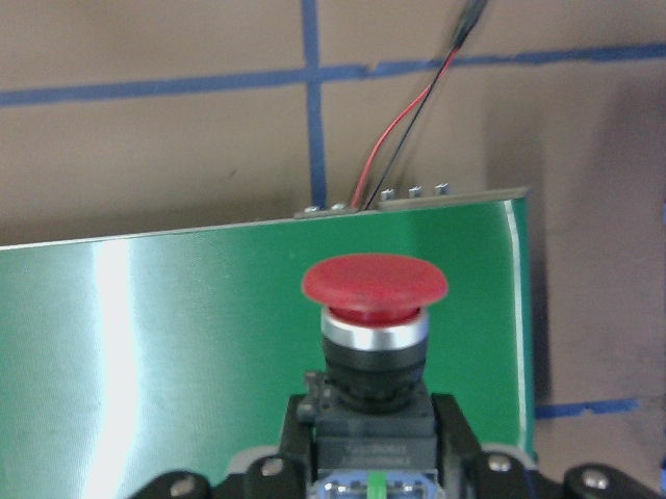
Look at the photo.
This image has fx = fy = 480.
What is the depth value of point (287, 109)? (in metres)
Close to 0.313 metres.
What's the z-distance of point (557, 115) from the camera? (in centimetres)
31.6 centimetres, roughly.
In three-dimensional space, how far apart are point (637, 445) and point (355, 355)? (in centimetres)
Roughly 32.0 centimetres in a straight line.
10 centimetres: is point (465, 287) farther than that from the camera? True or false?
True
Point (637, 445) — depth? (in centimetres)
The depth is 34.5 centimetres.
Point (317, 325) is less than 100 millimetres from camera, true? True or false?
False
